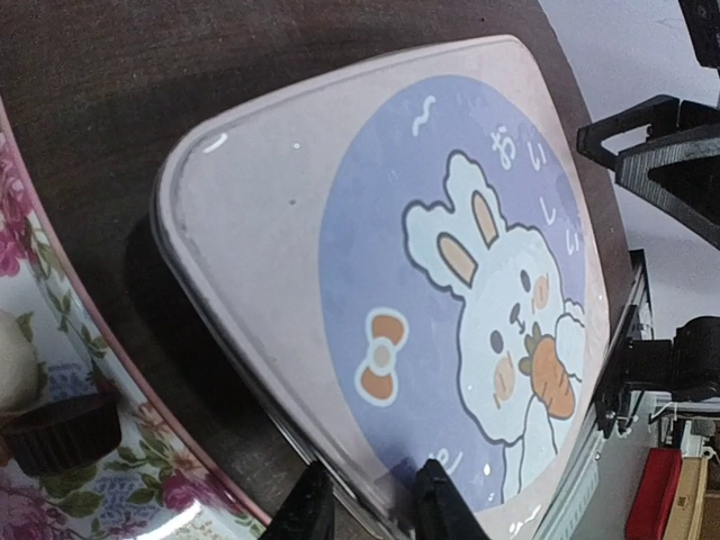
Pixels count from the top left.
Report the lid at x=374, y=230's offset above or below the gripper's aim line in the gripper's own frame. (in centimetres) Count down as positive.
-6.0
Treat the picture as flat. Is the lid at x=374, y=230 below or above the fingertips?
above
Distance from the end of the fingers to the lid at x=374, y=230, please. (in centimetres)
6.5
